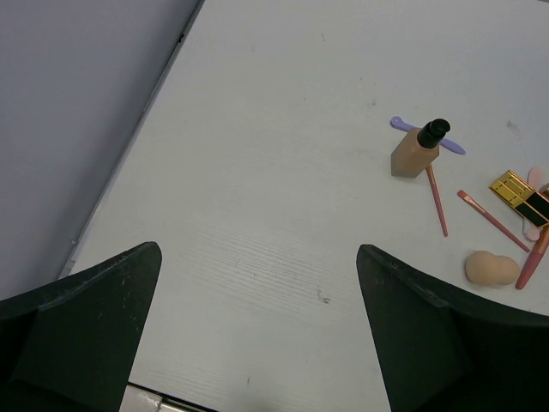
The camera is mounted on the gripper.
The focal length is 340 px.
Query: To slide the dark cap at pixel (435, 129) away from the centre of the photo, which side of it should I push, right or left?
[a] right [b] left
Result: b
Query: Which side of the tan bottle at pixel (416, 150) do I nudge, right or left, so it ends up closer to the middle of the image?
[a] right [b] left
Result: a
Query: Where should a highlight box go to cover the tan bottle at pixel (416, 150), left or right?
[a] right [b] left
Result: a
